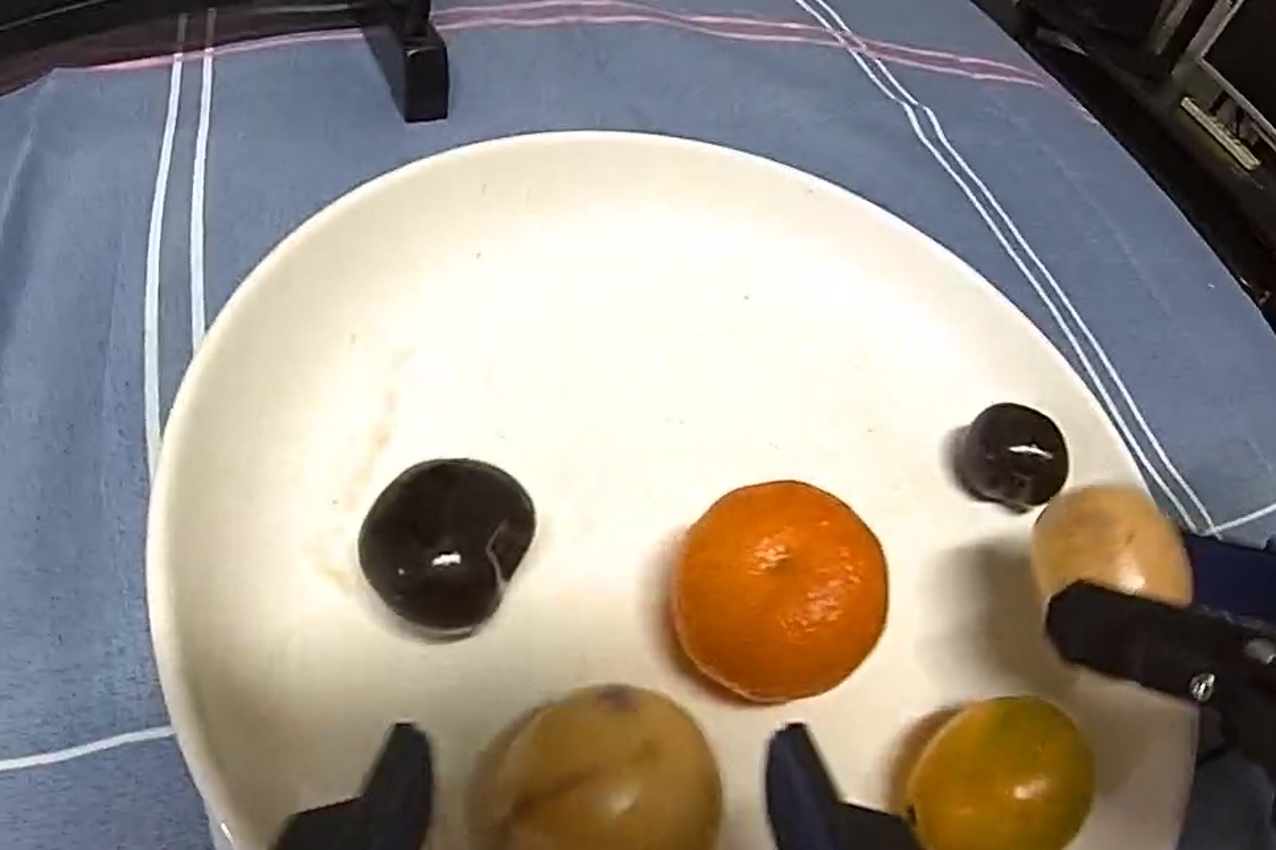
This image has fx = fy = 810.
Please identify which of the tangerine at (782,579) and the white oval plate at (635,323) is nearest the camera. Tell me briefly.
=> Closer: the tangerine
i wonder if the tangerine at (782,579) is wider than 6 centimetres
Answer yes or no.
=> No
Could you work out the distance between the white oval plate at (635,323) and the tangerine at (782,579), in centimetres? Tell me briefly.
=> Roughly 9.8 centimetres in a straight line.
